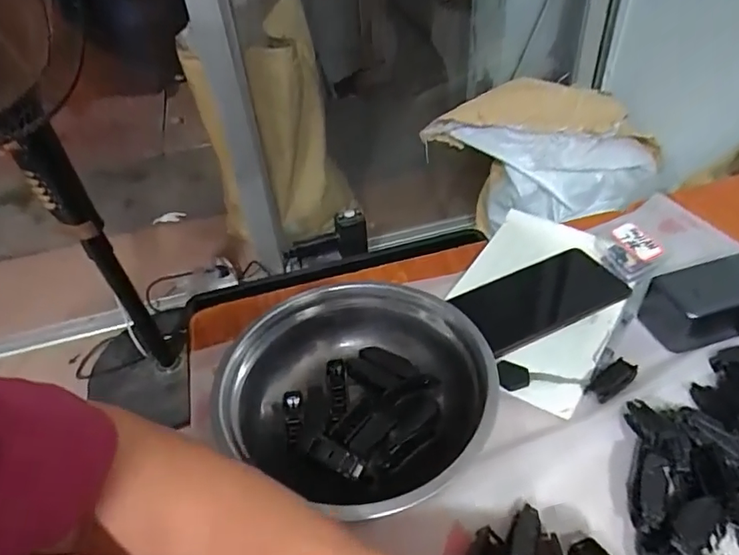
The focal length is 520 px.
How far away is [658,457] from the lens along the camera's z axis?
0.353 metres

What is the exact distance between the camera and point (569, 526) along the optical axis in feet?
1.169

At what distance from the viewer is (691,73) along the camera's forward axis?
96.6 cm

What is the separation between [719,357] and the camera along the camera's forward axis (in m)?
0.428

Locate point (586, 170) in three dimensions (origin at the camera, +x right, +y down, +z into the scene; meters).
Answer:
(0.433, -0.213, 1.040)

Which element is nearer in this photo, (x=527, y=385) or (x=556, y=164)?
(x=527, y=385)

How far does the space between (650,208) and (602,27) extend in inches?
27.89

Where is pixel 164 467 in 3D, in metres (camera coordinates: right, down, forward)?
(-0.107, 0.099, 0.272)

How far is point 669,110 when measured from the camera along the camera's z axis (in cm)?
100.7

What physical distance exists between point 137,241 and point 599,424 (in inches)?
61.85

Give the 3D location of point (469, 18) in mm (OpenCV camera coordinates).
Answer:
(265, -686, 1378)

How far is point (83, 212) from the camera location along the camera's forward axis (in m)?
0.836

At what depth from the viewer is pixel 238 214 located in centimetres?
144.8

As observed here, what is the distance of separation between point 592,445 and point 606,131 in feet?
2.586

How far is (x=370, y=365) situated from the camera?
17.52 inches

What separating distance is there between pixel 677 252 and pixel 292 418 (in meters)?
0.391

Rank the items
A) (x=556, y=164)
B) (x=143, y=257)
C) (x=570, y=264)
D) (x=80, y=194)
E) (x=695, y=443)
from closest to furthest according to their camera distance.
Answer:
(x=695, y=443) < (x=570, y=264) < (x=80, y=194) < (x=556, y=164) < (x=143, y=257)

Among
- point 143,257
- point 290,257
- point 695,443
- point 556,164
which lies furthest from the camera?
point 143,257

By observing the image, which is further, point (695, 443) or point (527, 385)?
point (527, 385)

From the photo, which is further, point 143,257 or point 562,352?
point 143,257

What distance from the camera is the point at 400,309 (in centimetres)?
44.6

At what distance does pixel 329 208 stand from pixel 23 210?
114.7 centimetres

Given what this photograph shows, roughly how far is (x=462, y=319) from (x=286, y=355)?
0.151 meters
